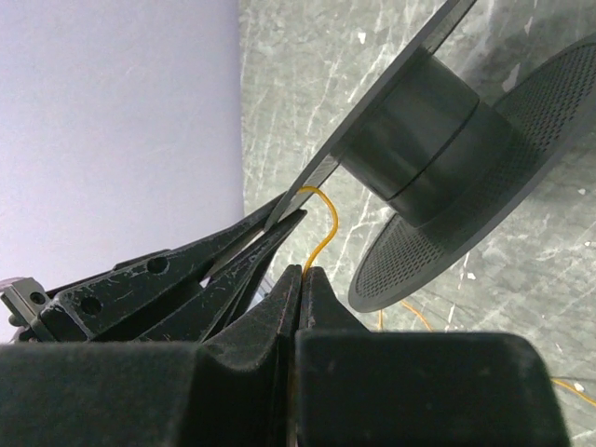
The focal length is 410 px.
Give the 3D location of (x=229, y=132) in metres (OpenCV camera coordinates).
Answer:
(-0.126, -0.168, 0.756)

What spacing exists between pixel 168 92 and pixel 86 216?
250 mm

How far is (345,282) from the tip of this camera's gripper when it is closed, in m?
0.398

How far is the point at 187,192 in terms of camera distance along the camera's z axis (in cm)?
76.9

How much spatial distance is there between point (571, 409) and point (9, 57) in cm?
74.8

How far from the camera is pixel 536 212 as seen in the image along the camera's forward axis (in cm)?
28.5

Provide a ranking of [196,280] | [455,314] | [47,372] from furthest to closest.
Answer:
[455,314], [196,280], [47,372]

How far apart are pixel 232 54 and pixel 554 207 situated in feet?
1.922

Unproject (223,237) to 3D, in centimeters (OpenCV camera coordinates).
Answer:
(-3.6, 0.7, 19.9)

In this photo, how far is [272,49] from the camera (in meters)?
0.581

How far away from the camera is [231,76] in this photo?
28.02 inches

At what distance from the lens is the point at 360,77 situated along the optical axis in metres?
0.424

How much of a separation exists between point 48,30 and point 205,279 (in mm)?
555

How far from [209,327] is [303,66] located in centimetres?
42.1

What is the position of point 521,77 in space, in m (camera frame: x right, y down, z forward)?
(0.157, -0.103, 0.272)

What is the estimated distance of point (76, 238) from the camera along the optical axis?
2.320ft

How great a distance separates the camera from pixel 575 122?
145 millimetres

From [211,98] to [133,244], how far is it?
303mm

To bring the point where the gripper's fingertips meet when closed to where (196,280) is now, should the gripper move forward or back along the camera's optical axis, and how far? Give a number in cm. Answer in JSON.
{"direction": "forward", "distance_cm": 4.2}

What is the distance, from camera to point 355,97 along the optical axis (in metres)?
0.439

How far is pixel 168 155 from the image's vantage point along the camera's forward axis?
0.720 metres

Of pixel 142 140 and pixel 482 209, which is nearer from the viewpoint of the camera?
pixel 482 209

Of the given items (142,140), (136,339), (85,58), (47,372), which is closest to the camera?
(47,372)

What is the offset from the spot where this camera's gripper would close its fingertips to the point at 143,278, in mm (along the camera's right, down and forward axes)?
(-69, 6, 28)

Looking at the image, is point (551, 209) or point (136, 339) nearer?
point (136, 339)

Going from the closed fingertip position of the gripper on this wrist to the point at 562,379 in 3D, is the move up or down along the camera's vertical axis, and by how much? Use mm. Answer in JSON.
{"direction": "down", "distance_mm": 100}

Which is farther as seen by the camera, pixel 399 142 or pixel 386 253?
pixel 386 253
